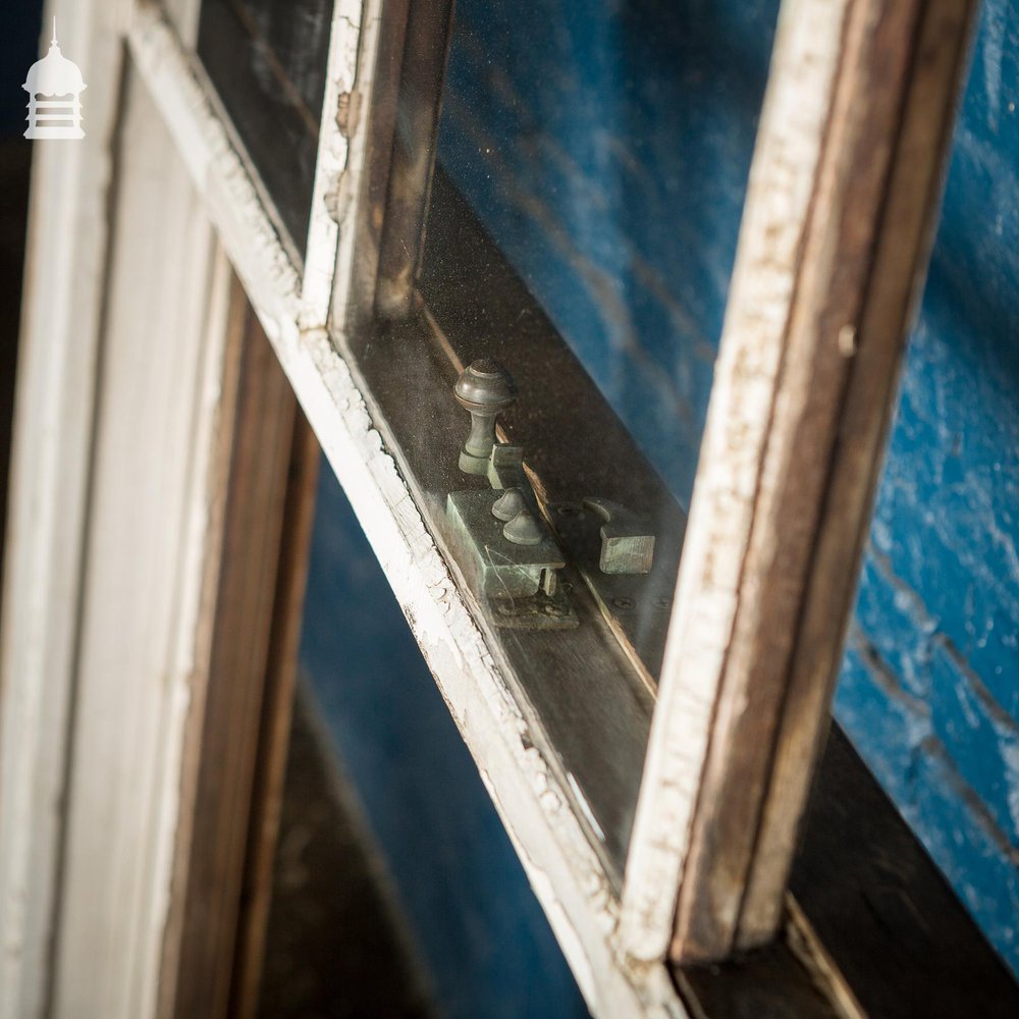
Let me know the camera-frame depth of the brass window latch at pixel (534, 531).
Approximately 0.460 meters.

